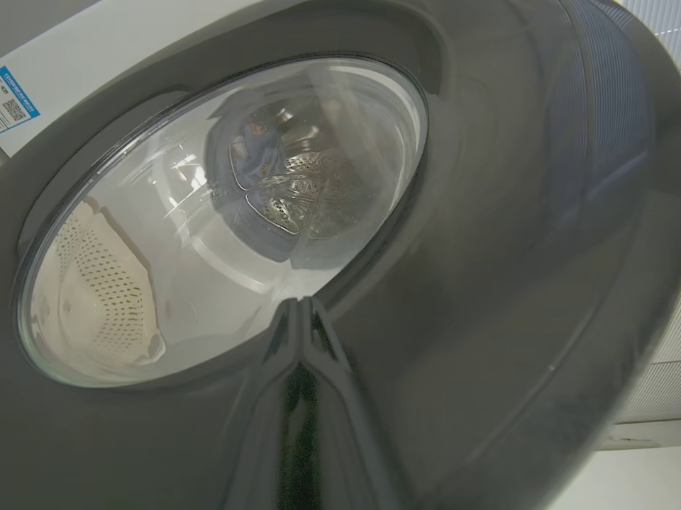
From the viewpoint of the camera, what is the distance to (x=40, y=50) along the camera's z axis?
0.35 metres

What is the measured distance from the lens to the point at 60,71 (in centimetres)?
36.6

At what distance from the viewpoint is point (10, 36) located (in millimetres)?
341

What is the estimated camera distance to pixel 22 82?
0.38 metres
